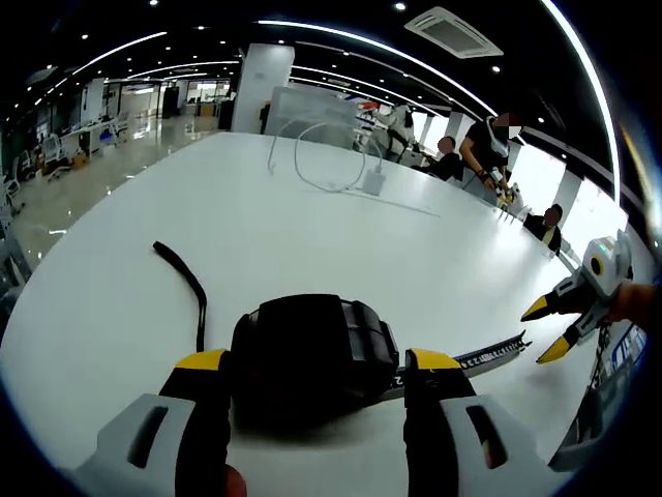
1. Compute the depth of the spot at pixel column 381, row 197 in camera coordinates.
Roughly 49.5 cm from the viewpoint.
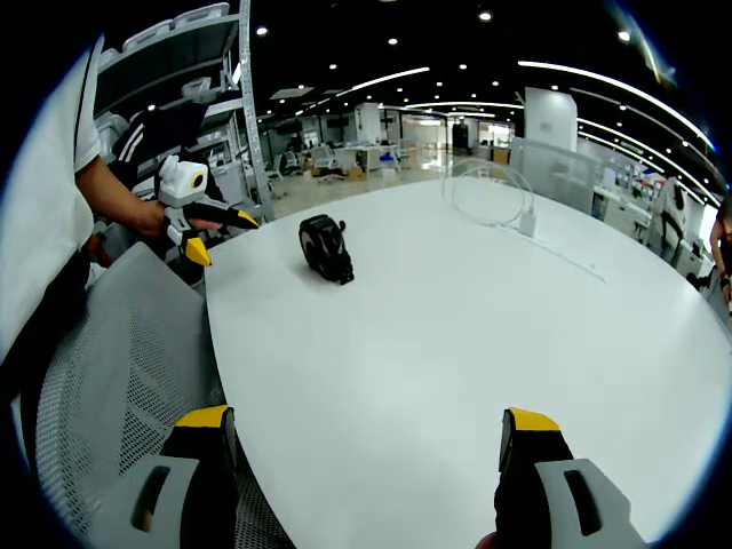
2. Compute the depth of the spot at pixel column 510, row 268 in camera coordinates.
Roughly 32.6 cm from the viewpoint.
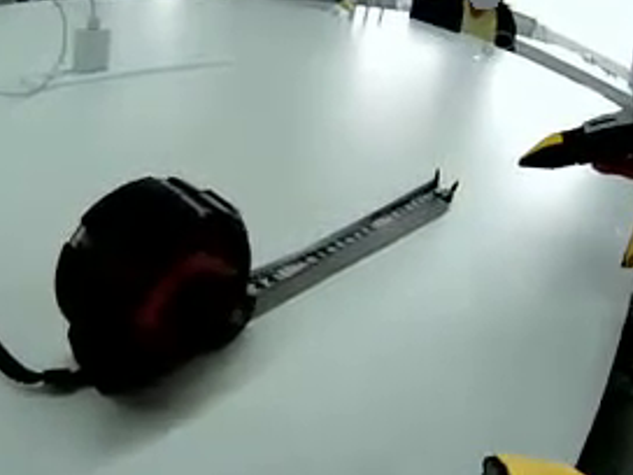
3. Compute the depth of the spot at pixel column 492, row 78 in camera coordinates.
Roughly 112.4 cm from the viewpoint.
